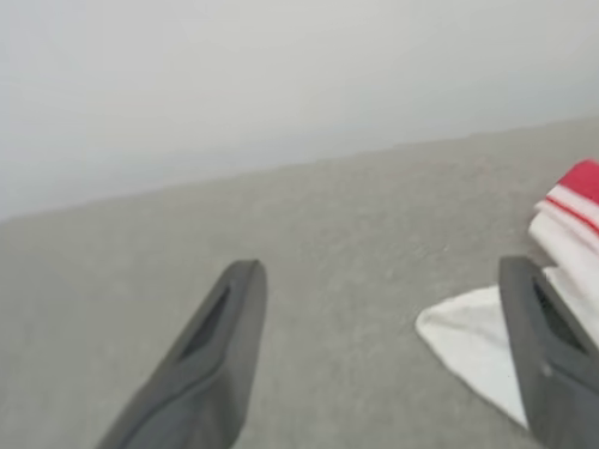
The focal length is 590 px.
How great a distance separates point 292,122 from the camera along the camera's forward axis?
47.8 centimetres

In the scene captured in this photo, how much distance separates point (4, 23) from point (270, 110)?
19.0 cm

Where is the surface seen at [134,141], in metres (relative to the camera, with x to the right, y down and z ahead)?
(-0.128, -0.065, 0.482)

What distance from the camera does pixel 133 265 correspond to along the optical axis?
32.5 centimetres

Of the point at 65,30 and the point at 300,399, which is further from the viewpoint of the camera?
the point at 65,30

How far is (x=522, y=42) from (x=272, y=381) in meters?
0.346

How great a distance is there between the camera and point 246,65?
44.8cm

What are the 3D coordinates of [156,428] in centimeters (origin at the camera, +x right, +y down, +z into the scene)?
(-1.7, 2.4, 7.5)

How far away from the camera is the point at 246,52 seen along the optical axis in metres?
0.442

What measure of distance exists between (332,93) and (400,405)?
0.299 metres

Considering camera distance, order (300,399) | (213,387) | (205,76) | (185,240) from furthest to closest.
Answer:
1. (205,76)
2. (185,240)
3. (300,399)
4. (213,387)

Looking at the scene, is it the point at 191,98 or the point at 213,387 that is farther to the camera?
the point at 191,98

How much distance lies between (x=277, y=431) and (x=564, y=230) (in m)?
0.150

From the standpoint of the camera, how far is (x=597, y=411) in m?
0.069

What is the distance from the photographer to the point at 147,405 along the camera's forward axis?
7.8 cm

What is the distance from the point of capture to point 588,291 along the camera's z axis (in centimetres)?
22.7

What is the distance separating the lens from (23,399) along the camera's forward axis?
27.1 cm

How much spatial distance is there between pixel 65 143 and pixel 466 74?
0.320m

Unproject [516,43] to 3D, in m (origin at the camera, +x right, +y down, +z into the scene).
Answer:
(0.173, -0.145, 0.445)

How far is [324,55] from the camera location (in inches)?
17.51

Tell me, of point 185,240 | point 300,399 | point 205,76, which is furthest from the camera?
point 205,76

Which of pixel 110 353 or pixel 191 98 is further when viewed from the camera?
pixel 191 98

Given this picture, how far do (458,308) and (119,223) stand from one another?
0.692 feet
